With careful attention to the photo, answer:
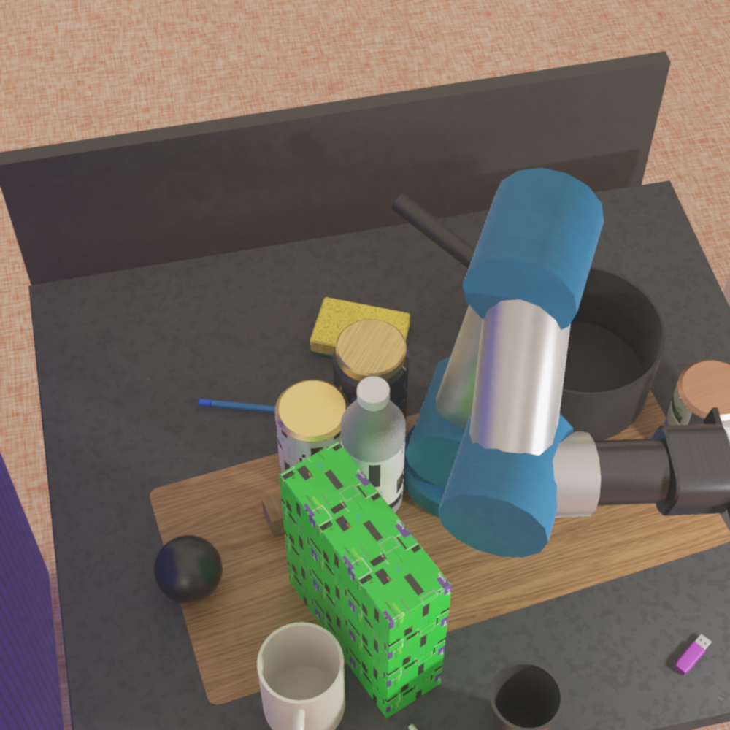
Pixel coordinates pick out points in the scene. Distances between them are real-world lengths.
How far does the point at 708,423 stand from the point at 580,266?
23.1cm

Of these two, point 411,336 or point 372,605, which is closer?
point 372,605

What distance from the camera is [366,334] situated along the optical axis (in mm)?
1381

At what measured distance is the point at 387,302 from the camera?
158.7 cm

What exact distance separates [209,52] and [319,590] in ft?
5.947

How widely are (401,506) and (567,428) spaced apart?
0.300 metres

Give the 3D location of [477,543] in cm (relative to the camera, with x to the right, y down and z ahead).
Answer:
(9.6, 15.3, 118.2)

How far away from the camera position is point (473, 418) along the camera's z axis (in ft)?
3.825

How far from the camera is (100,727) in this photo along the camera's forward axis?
1293 mm

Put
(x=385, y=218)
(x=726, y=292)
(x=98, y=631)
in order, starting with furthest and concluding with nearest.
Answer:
(x=726, y=292) > (x=385, y=218) > (x=98, y=631)

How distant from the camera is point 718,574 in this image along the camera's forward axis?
4.545ft

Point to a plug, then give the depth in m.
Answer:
(692,655), 1.325 m

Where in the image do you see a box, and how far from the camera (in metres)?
(364, 577), 1.152 metres

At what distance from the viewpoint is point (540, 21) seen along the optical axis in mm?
2916

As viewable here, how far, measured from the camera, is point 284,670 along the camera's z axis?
1.316 metres

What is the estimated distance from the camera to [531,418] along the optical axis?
3.725ft

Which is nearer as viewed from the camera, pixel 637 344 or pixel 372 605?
pixel 372 605

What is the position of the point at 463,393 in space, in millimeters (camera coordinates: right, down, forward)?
(91, 27, 1281)

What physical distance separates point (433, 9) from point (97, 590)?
1.891m
